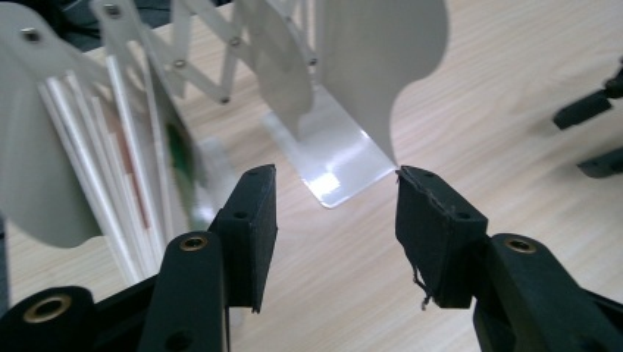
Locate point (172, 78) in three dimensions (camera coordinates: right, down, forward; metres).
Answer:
(-0.121, -0.085, 0.276)

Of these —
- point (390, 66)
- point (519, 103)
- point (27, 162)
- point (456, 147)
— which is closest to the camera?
point (27, 162)

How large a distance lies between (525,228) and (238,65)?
1.165ft

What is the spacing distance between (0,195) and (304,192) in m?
0.21

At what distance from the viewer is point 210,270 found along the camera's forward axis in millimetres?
62

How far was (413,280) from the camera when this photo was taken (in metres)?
0.26

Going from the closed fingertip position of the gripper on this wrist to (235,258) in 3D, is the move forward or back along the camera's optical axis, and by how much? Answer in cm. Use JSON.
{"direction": "back", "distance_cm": 3.8}

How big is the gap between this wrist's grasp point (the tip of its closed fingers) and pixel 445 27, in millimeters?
143

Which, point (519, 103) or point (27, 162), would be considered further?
point (519, 103)

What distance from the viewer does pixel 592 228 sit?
278 millimetres

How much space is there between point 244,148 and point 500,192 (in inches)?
9.95

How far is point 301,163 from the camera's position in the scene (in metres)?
0.32

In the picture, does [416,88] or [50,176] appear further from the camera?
[416,88]

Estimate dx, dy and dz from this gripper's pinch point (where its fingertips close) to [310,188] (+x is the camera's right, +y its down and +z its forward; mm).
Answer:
(-10, 4, 192)

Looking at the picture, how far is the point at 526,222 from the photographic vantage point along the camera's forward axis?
0.28 meters

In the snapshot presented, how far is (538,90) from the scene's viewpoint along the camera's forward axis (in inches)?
14.13

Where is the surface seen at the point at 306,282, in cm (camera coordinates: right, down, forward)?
(-0.4, 8.8, 26.3)

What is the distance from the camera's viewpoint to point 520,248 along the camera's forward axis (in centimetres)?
6.8

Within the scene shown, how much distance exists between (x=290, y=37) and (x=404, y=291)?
0.686ft

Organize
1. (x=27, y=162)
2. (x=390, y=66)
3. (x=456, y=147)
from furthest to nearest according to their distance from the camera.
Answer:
(x=456, y=147) > (x=390, y=66) > (x=27, y=162)

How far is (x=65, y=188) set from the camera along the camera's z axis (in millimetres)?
182

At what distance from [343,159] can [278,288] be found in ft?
0.45

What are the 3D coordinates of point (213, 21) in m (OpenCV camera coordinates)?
(-0.078, -0.124, 0.252)

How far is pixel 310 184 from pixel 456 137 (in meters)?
0.16

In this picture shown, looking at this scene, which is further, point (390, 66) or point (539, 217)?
point (539, 217)

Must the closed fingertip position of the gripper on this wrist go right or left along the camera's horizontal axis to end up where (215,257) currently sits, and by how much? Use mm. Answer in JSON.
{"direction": "left", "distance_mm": 29}

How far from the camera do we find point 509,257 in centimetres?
6.5
